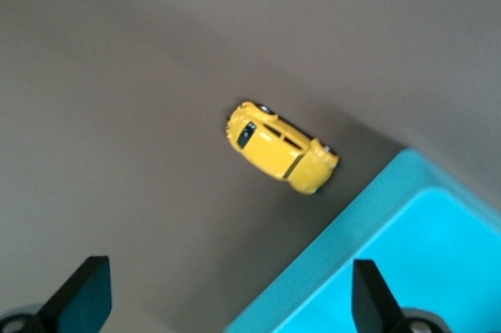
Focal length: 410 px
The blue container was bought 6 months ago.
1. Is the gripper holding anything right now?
No, the gripper's fingers are open and nothing is held between them.
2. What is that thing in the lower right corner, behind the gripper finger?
It's a bright blue container, like a tray or bin, only partly in view.
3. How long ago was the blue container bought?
6 months ago
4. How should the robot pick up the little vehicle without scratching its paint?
Grip it gently by its two long sides and lift it straight up, without dragging it.
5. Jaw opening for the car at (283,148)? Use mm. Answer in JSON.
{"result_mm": 50}
